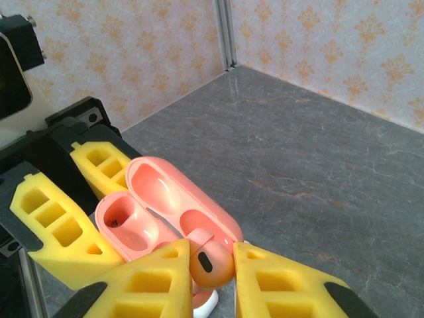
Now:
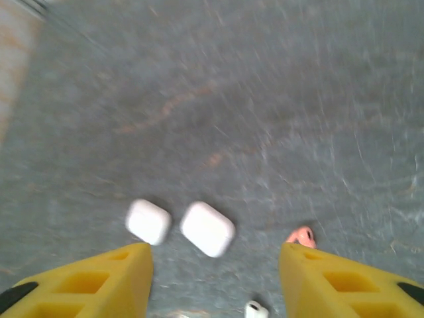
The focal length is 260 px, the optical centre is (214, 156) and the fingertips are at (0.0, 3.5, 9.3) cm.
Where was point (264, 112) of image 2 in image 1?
[380, 253]
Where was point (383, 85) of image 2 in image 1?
out of view
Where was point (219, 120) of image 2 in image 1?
[340, 233]
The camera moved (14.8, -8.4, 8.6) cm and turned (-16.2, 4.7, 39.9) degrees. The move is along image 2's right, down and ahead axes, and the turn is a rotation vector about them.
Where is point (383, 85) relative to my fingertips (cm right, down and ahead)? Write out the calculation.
Match in image 1: out of view, so can't triangulate
Depth by eye ≈ 24.9 cm
Right of the camera ≈ 16.4 cm
Down from the camera ≈ -7.0 cm
From the fingertips = (right, down, depth) − fingertips = (16.4, -7.0, 24.9) − (0.0, 3.5, 9.3) = (16.4, -10.5, 15.6) cm
Is that point where the fingertips would close? no
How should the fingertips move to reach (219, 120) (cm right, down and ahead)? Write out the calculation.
Match in image 1: (340, 233)
Lens distortion: small
Without the rotation = (340, 233) rotated by (16.2, -4.7, -39.9) degrees = (311, 74)
Disparity in x = 311 − 219 = 92 px
Pixels from centre = 311 − 214 = 97 px
Depth = (focal length × move right − pixels from centre × move ahead) / disparity = (260 × 14.8 − 97 × 8.6) / 92 = (3848 − 834.2) / 92 = 3013.8 / 92 = 32.8 cm
Right of the camera = (x − centre x) × depth / focal length = (219 − 214) × 32.8 / 260 = 0.6 cm
Down from the camera = (y − centre y) × depth / focal length = (120 − 156) × 32.8 / 260 = -4.5 cm
From the fingertips = (right, down, depth) − fingertips = (0.6, -4.5, 32.8) − (0.0, 3.5, 9.3) = (0.6, -8.0, 23.5) cm
Is that point where the fingertips would close? no
